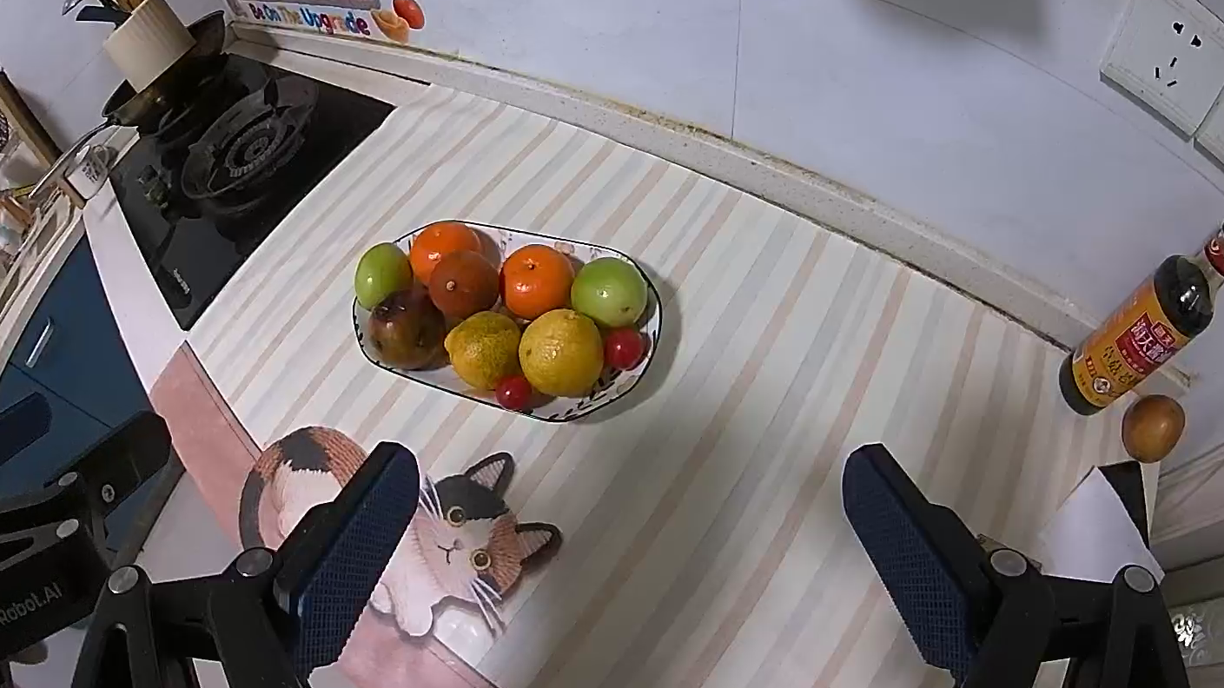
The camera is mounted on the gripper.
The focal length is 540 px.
the oval floral plate at 600,399 to the brown fruit at 460,281 straight line: 0.135 m
range to the brown fruit at 460,281: 0.387 m
the brown fruit at 460,281 grip opening: 0.054 m
